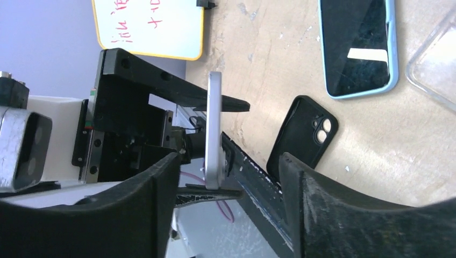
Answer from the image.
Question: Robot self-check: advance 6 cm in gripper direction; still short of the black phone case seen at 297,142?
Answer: Yep.

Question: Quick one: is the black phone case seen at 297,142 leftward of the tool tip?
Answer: Nope.

